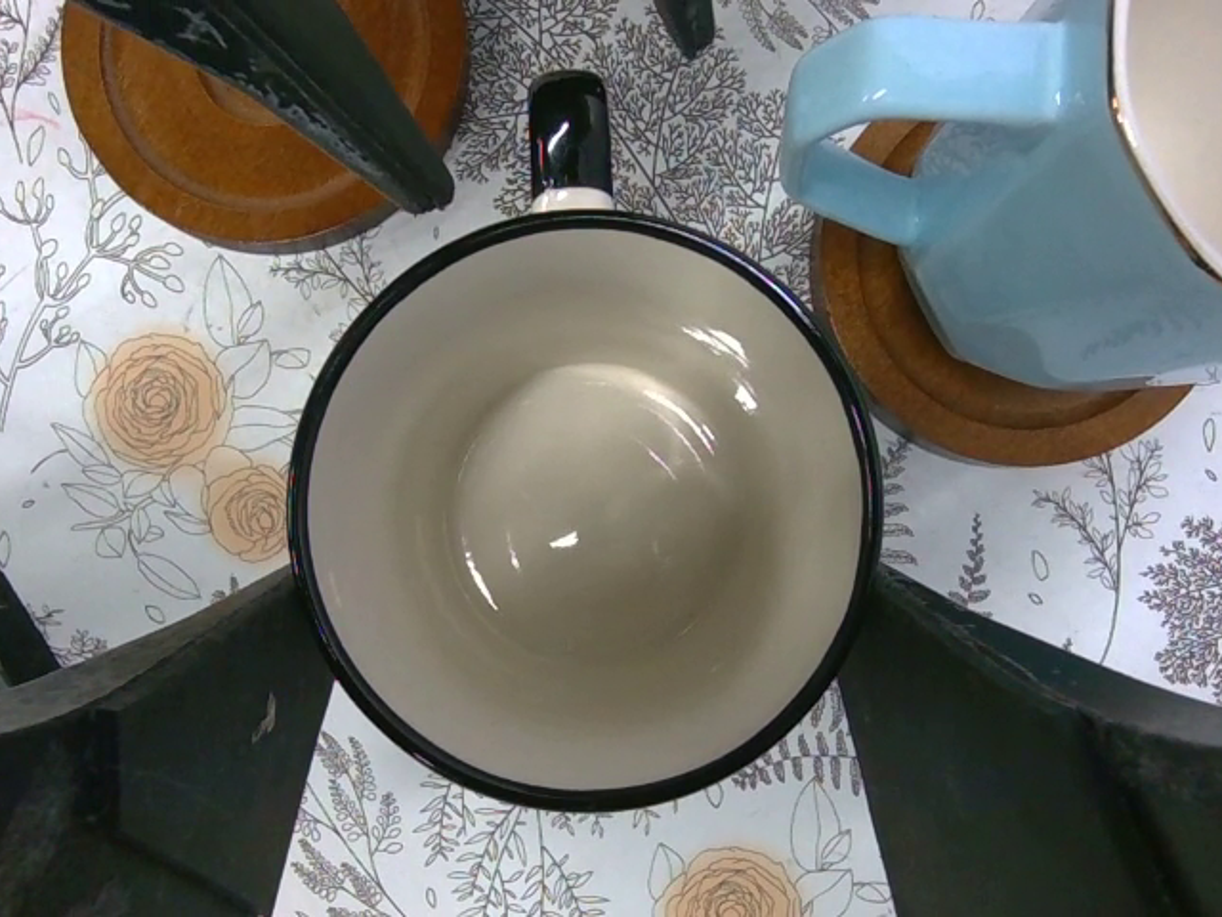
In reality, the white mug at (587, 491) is 4 inches wide.
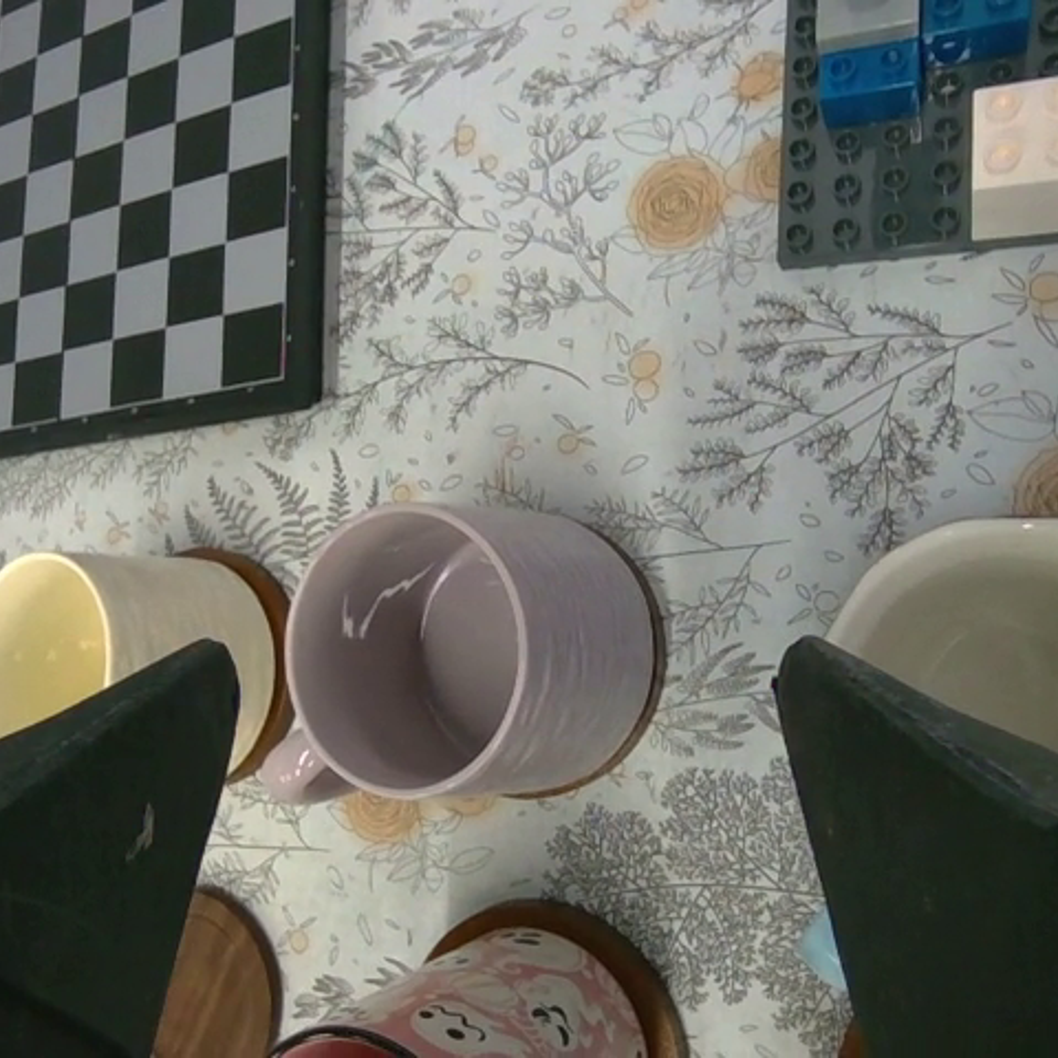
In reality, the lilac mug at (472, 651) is 3 inches wide.
